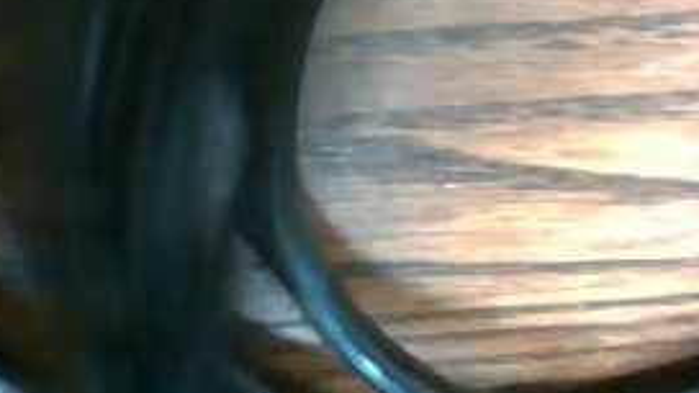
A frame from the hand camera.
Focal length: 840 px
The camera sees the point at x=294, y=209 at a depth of 3.0 inches.
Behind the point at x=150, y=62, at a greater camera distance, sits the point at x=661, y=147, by 0.9 inches.
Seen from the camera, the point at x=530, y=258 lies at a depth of 3.5 inches.
